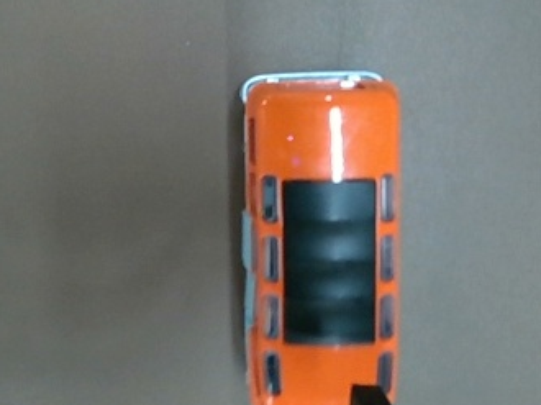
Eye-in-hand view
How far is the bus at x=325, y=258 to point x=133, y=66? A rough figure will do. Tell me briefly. They're about 10 cm apart.
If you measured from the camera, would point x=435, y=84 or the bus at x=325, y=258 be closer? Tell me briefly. The bus at x=325, y=258 is the nearer one.
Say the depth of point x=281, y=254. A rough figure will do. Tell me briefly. 20 cm, roughly.
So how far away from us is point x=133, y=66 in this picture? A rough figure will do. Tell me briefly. Around 23 cm.
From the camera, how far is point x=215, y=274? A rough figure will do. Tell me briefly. Point x=215, y=274 sits about 24 cm away.
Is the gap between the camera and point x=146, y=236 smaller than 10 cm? no
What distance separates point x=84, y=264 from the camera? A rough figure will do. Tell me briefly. I'd estimate 24 cm.
